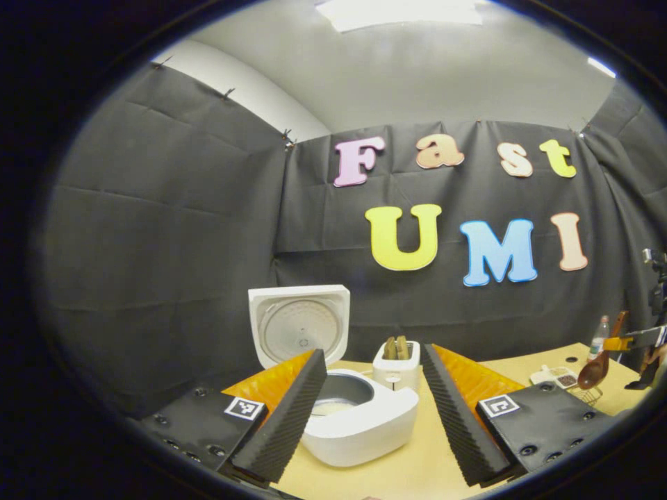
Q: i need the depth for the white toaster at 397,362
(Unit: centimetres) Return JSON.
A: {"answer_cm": 56.5}
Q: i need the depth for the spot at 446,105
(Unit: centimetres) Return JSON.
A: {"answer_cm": 197.4}
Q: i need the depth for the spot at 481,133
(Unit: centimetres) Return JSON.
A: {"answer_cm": 87.9}
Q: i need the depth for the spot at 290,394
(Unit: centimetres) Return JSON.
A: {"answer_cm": 9.0}
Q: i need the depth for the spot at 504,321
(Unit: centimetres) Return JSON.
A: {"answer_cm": 68.4}
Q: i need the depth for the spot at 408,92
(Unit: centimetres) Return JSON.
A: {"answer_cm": 200.3}
